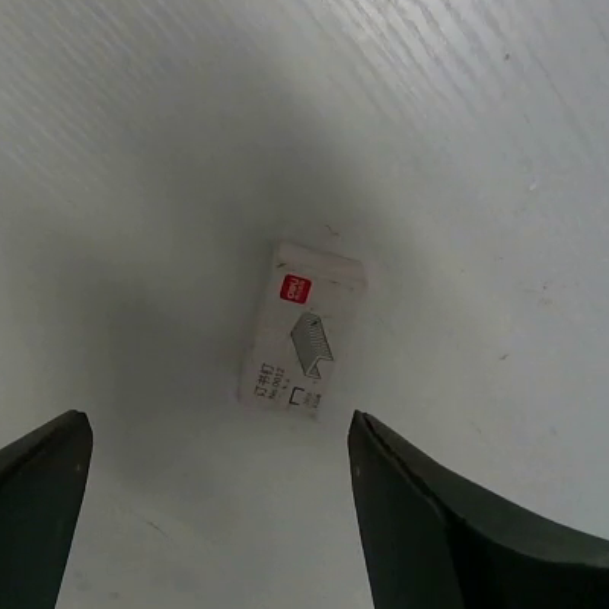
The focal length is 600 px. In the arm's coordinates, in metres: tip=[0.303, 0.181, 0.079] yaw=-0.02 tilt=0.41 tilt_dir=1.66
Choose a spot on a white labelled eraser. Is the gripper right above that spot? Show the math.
White labelled eraser: at (315, 288)
Going straight down, the gripper lands at: (236, 314)
Offset right in the image ~ 0.026 m
Offset up in the image ~ 0.016 m
Image right, in the arm's axes = (cos(yaw), sin(yaw)) = (cos(-0.02), sin(-0.02)) = (1.000, -0.020)
Image up, in the arm's axes = (-sin(yaw), cos(yaw)) = (0.020, 1.000)
Move = offset right * image right + offset up * image up = 0.026 * (1.000, -0.020) + 0.016 * (0.020, 1.000) = (0.026, 0.015) m
Target = tip + move = (0.303, 0.181) + (0.026, 0.015) = (0.329, 0.196) m
Length of the move = sqrt(0.026**2 + 0.015**2) = 0.030 m
Lined up (within 0.02 m)? 0.030 >= 0.02, so no
